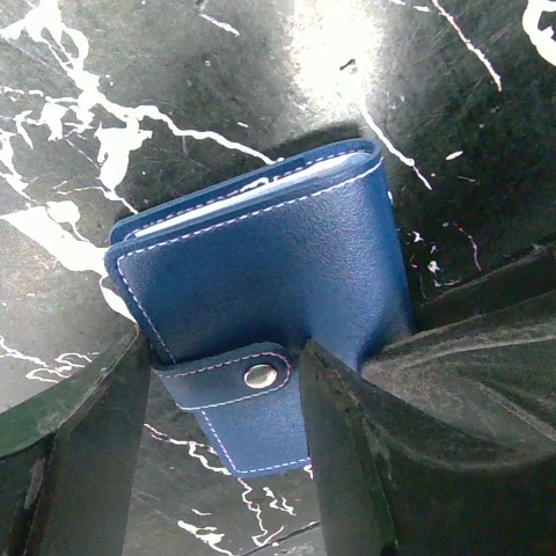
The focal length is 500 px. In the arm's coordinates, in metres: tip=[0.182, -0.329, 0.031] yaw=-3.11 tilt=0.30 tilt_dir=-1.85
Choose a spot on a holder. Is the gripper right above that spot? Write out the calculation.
Holder: pixel (269, 268)
Going straight down, the gripper lands at: (221, 342)
Offset right in the picture: about 0.012 m
Offset up in the picture: about 0.030 m
Picture right, in the arm's axes = (cos(yaw), sin(yaw)) = (cos(-3.11), sin(-3.11)) = (-1.000, -0.032)
Picture up, in the arm's axes = (-sin(yaw), cos(yaw)) = (0.032, -1.000)
Move = offset right * picture right + offset up * picture up = 0.012 * (-1.000, -0.032) + 0.030 * (0.032, -1.000) = (-0.011, -0.030) m
Target = tip + move = (0.182, -0.329) + (-0.011, -0.030) = (0.171, -0.359) m
Length of the move = sqrt((-0.011)^2 + (-0.030)^2) = 0.032 m
Lined up (within 0.02 m)? 0.032 >= 0.02, so no
